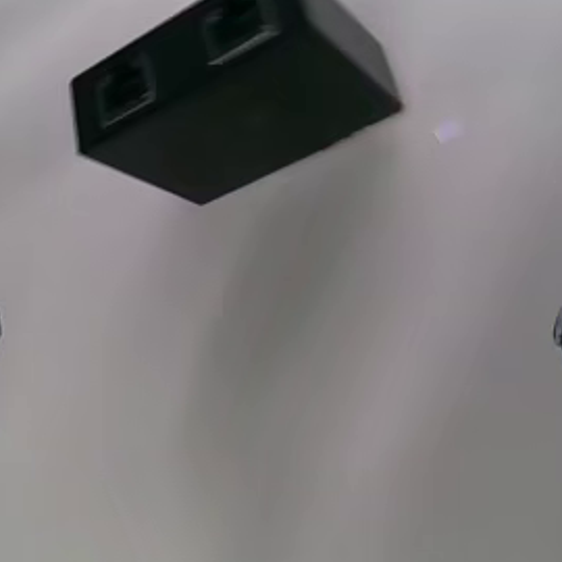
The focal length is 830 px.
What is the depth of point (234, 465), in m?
0.165
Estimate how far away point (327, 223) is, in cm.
18.1
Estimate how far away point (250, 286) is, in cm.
18.4
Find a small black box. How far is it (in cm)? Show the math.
Position in the image: (267, 73)
Edge pixels: (90, 157), (358, 23)
Apparent span = √((358 − 90)² + (157 − 23)²) = 300 px
Actual span ≈ 6.0 cm
Depth = focal length × actual span / apparent span = 830 × 6.0 / 300 = 16.6 cm
